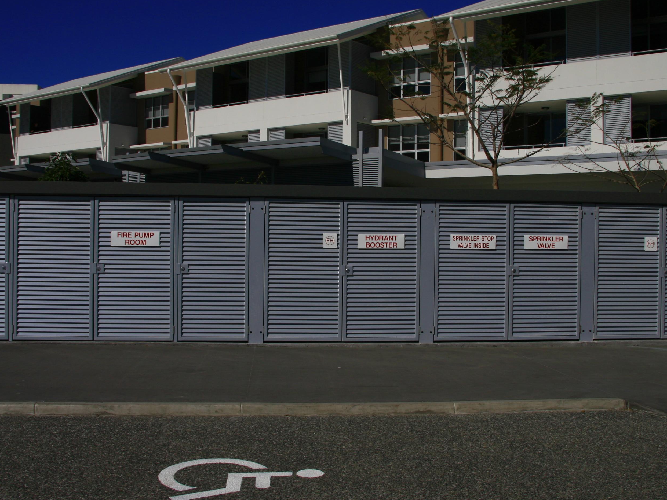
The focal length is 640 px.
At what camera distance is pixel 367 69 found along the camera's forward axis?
2075 centimetres

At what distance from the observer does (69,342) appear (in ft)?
32.4

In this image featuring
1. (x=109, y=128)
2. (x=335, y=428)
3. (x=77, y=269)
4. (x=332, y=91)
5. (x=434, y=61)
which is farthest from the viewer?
(x=109, y=128)

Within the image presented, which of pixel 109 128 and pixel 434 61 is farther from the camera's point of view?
pixel 109 128

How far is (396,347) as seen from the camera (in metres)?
9.94

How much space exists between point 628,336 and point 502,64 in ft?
55.2

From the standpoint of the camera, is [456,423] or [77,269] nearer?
[456,423]

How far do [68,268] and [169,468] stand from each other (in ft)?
19.2

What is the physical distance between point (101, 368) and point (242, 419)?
268 cm

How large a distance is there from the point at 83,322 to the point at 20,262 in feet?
4.42

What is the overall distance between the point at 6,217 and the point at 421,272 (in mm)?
6456

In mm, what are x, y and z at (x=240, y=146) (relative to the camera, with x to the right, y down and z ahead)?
(-3140, -3522, 21605)

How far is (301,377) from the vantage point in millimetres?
7845

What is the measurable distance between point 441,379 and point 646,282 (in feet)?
15.6

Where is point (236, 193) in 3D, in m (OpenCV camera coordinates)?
(-1.49, -0.88, 9.79)

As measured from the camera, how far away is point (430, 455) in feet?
17.4

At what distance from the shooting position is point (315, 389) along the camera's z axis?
722 cm

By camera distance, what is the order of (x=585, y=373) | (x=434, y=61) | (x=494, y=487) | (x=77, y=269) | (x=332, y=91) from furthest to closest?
1. (x=332, y=91)
2. (x=434, y=61)
3. (x=77, y=269)
4. (x=585, y=373)
5. (x=494, y=487)

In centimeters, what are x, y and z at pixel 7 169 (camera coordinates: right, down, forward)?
(-1518, -377, 2985)

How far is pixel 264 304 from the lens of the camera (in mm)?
9888

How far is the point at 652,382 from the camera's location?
791 centimetres

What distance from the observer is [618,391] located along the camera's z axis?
289 inches

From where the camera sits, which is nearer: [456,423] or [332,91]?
[456,423]
